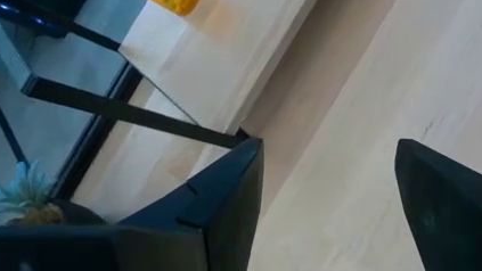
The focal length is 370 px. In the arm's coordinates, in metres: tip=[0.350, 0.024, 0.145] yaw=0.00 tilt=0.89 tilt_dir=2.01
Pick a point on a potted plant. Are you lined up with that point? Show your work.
Potted plant: pixel (23, 200)
Going straight down, the gripper lands at: (426, 216)
Error right in the picture ~ -0.341 m
Error up in the picture ~ 0.027 m
Picture right, in the arm's axes = (cos(yaw), sin(yaw)) = (cos(0.00), sin(0.00)) = (1.000, 0.000)
Picture up, in the arm's axes = (-sin(yaw), cos(yaw)) = (0.000, 1.000)
Move = error right * picture right + error up * picture up = -0.341 * (1.000, 0.000) + 0.027 * (0.000, 1.000) = (-0.341, 0.027) m
Target = tip + move = (0.350, 0.024) + (-0.341, 0.027) = (0.009, 0.051) m
Distance to move = sqrt((-0.341)**2 + 0.027**2) = 0.342 m
Lined up (within 0.02 m)? 0.342 >= 0.02, so no
